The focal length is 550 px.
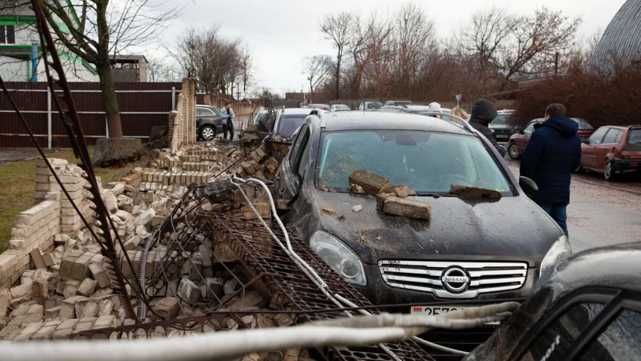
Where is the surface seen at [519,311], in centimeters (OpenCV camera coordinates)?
(64, 42, 178)

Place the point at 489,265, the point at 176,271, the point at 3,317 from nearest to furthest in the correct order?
1. the point at 489,265
2. the point at 3,317
3. the point at 176,271

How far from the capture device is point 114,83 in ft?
72.0

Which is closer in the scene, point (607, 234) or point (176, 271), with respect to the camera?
point (176, 271)

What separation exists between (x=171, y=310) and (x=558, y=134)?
4557 millimetres

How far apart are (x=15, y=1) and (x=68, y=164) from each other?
10748mm

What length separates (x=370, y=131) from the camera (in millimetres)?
5246

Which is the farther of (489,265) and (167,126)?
(167,126)

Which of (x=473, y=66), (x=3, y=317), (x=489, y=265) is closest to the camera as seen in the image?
(x=489, y=265)

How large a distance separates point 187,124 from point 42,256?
1624cm

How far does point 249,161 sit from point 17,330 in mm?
5597

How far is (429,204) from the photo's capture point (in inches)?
157

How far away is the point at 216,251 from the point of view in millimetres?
4402

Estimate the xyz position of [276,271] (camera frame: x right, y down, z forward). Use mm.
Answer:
(-281, 574, 3498)

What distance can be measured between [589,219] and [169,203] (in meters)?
7.17

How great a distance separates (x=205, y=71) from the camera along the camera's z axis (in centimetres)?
5769

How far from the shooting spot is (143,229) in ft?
21.8

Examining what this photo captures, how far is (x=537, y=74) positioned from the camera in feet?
147

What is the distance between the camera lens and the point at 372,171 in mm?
4789

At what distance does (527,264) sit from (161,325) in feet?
7.66

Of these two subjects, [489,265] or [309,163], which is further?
[309,163]

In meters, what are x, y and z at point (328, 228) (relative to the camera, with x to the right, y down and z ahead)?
(0.06, 0.33, 3.82)

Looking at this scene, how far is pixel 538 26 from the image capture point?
49.8m
